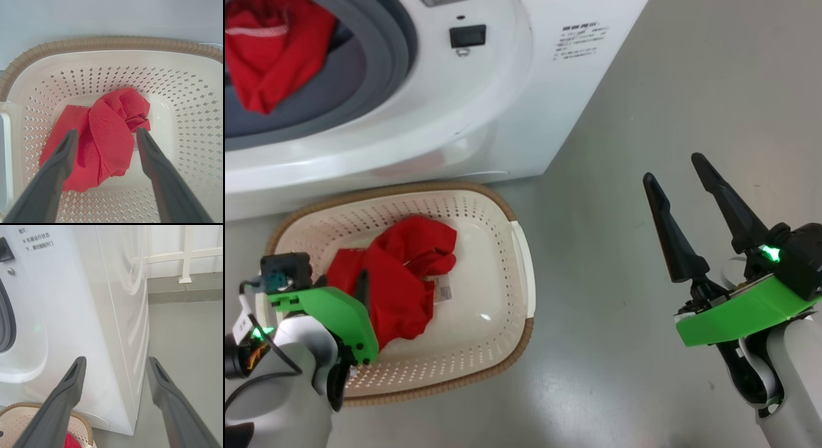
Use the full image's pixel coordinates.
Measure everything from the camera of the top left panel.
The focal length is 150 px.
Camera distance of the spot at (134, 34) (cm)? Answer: 14.6
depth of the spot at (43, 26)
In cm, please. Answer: 12.3
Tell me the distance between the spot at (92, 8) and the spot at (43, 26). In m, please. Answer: 0.047
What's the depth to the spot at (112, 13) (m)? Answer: 0.113
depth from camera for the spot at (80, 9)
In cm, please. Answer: 10.6
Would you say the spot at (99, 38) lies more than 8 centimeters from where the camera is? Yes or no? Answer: yes
